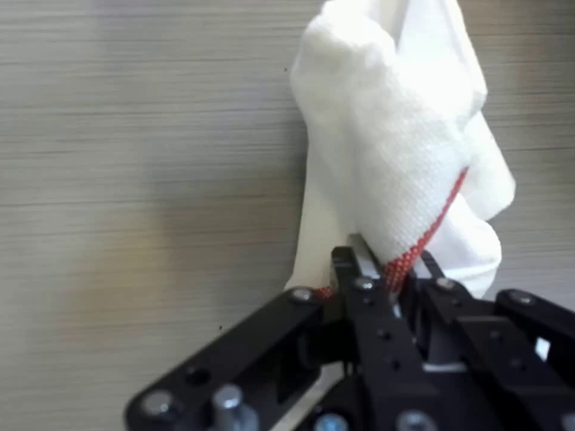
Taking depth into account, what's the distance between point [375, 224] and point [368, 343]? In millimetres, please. Approx. 55mm
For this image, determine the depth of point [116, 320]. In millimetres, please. Approx. 250mm
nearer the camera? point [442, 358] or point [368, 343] Point [368, 343]
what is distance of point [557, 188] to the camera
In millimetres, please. Approx. 234mm
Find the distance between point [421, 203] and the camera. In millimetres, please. Approx. 136mm
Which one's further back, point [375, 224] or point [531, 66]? Point [531, 66]
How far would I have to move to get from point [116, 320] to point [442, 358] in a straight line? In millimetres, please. Approx. 193mm
